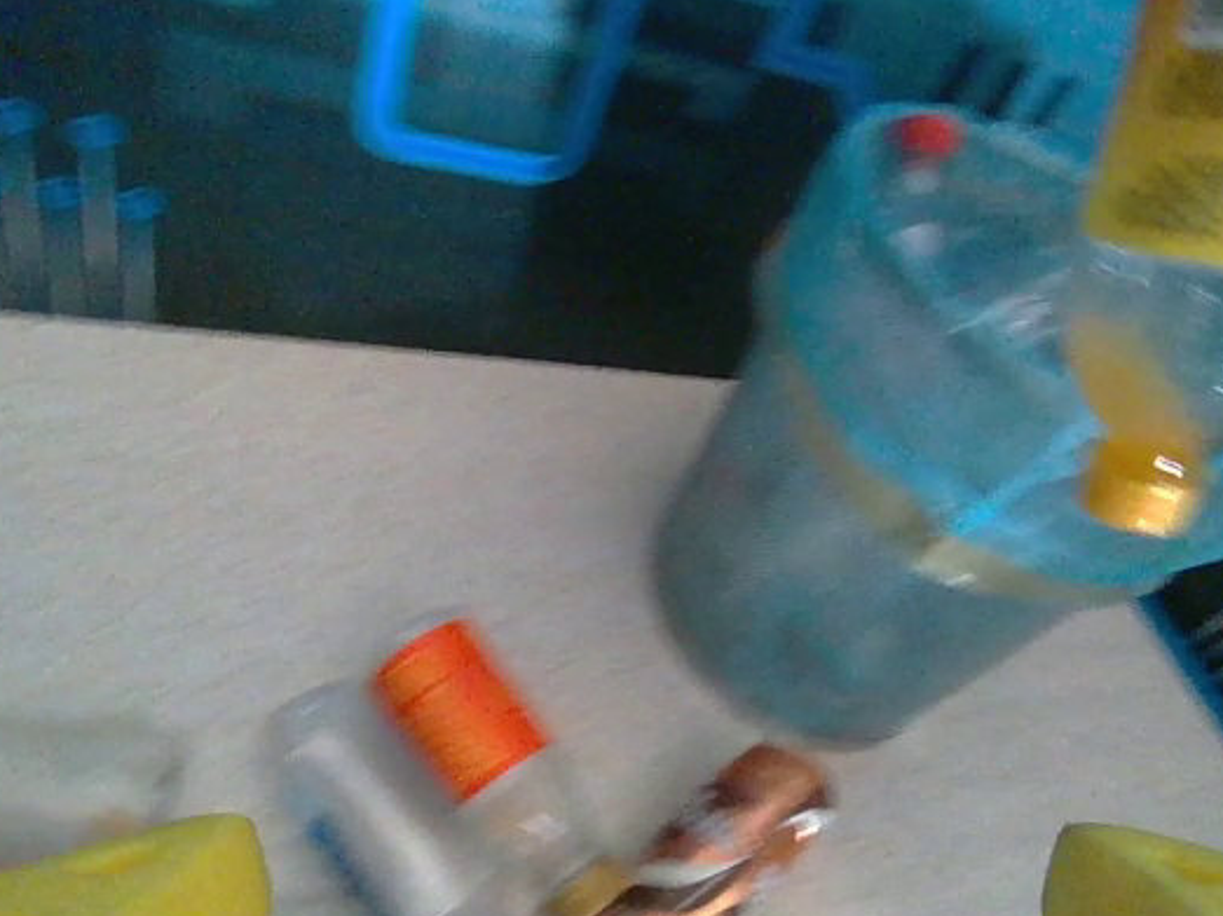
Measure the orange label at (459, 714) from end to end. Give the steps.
Real size: about 7.4 cm
Edge pixels: (410, 643), (500, 774)
Size in the image = sqrt((500 - 410)^2 + (774 - 643)^2) = 159 px
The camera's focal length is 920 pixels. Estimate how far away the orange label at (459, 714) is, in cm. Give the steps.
Depth = focal length * real size / size in the image = 920 * 7.4 / 159 = 42.8 cm
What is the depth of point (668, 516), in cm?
57.8
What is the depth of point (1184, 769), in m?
0.669
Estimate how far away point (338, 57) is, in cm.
47.1
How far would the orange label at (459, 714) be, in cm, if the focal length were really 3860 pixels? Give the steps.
Depth = focal length * real size / size in the image = 3860 * 7.4 / 159 = 179.6 cm
